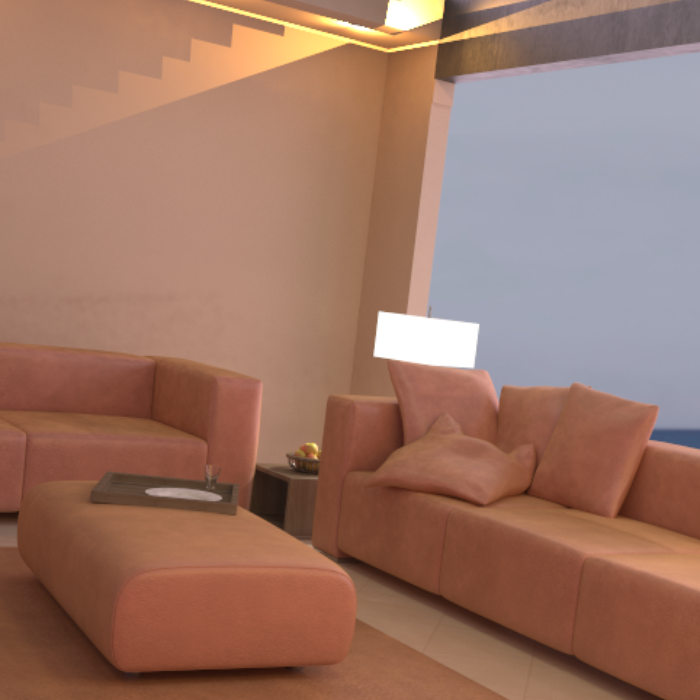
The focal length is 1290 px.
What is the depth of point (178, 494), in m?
4.107
